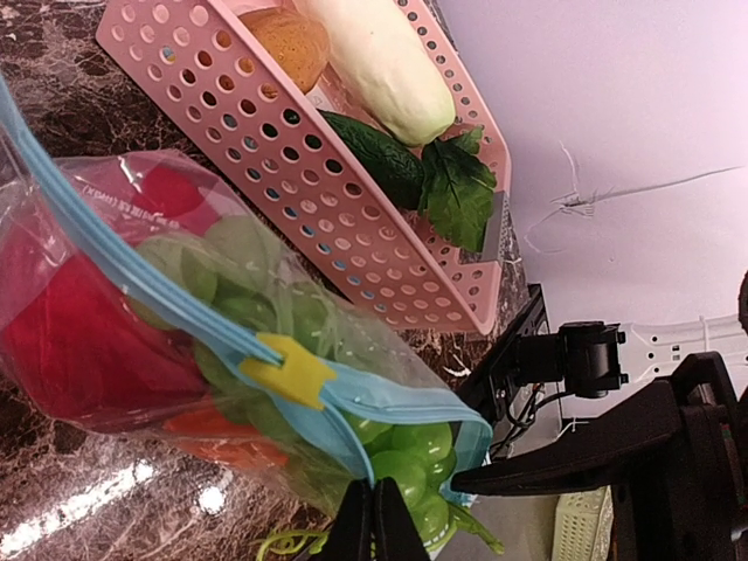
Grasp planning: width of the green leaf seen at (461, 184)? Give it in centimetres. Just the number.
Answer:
5.4
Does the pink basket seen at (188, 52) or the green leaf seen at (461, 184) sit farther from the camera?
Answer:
green leaf
